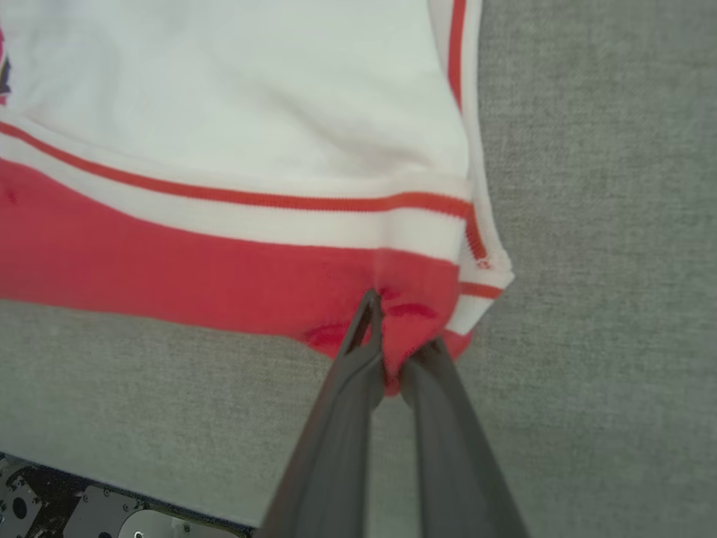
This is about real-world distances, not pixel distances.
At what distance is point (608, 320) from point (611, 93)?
0.198 ft

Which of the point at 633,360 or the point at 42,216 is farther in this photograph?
the point at 42,216

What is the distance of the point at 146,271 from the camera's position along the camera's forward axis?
0.401 feet

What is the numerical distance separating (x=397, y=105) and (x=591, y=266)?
6.8 cm

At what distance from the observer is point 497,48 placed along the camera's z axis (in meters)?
0.10

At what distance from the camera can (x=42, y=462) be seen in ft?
0.48

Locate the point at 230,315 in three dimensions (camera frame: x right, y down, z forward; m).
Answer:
(-0.041, 0.015, 0.119)

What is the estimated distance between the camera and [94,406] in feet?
0.45

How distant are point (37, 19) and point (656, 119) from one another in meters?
0.20

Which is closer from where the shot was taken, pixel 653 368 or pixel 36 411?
pixel 653 368

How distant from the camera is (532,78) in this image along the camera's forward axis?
3.78 inches

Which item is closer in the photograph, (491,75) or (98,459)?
(491,75)

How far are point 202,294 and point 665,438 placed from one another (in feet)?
0.46

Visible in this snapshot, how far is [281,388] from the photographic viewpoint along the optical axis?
0.384 ft

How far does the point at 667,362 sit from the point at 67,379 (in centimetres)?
19.8

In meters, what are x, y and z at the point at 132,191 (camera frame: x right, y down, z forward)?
(-0.074, -0.025, 0.121)

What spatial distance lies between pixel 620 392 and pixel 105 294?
0.537 ft

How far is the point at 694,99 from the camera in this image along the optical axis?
87 mm

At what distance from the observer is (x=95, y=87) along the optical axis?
0.12 metres

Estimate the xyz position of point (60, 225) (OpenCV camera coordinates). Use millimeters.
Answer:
(-103, -15, 129)

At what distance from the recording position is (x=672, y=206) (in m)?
0.09
